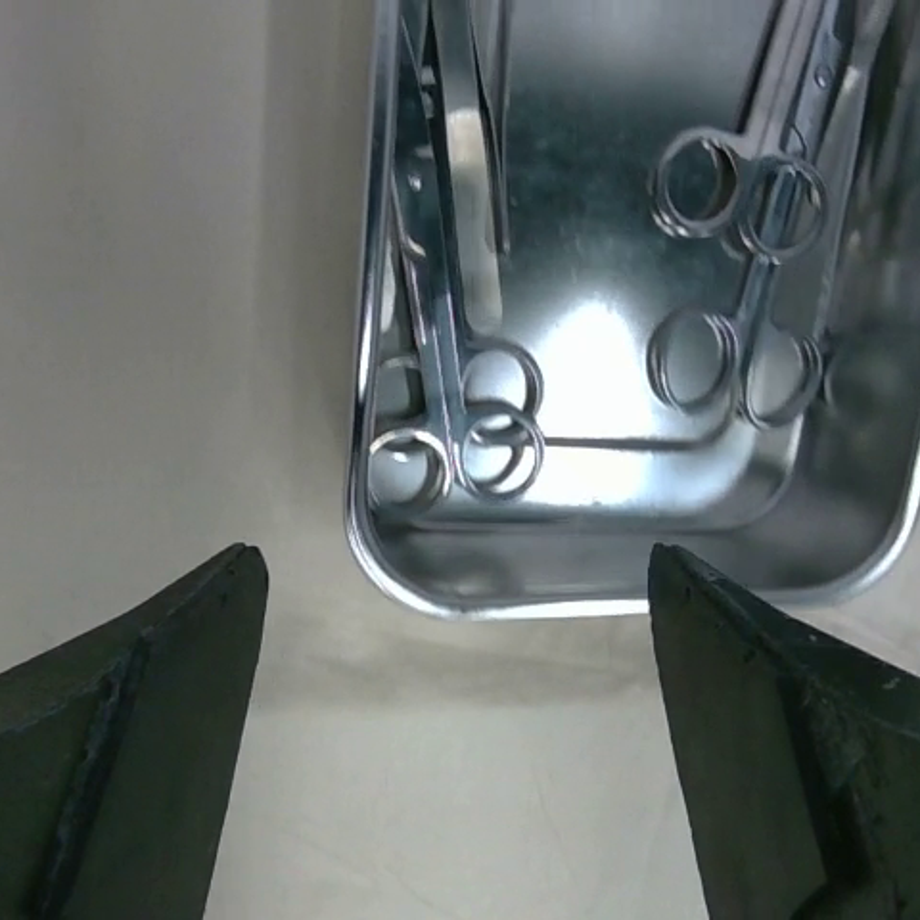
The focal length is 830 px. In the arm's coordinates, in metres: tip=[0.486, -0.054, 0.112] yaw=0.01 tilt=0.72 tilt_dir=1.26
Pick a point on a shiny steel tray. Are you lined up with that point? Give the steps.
Shiny steel tray: at (681, 173)
Going straight down, the gripper lands at: (373, 472)
Offset right in the image ≈ 0.088 m
Offset up in the image ≈ 0.082 m
Image right, in the arm's axes = (cos(yaw), sin(yaw)) = (cos(0.01), sin(0.01)) = (1.000, 0.010)
Image up, in the arm's axes = (-sin(yaw), cos(yaw)) = (-0.010, 1.000)
Move = offset right × image right + offset up × image up = 0.088 × (1.000, 0.010) + 0.082 × (-0.010, 1.000) = (0.087, 0.083) m
Goal = tip + move = (0.486, -0.054) + (0.087, 0.083) = (0.573, 0.029) m
Distance to move = √(0.087² + 0.083²) = 0.120 m
Lined up (within 0.02 m)? 0.120 ≥ 0.02, so no
